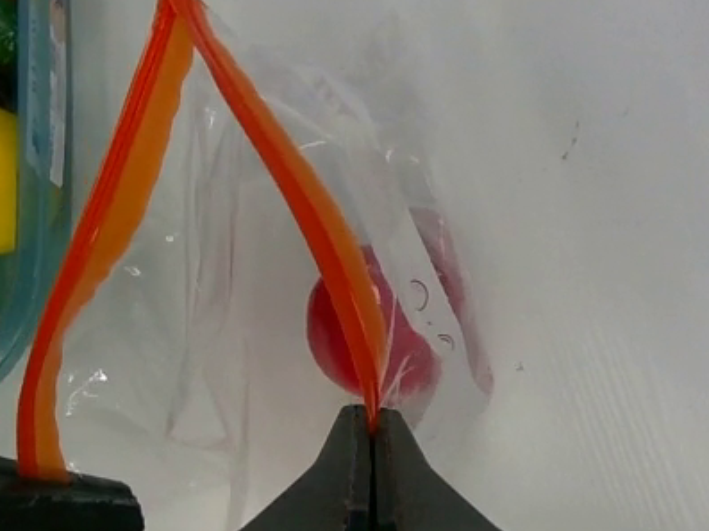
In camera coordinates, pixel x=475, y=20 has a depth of 16.4 inches.
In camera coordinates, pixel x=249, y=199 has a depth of 16.3 inches.
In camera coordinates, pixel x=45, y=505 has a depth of 7.0 inches.
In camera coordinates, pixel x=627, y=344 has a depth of 15.0 inches.
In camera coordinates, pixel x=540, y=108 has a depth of 16.0 inches.
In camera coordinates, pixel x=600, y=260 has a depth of 15.3 inches.
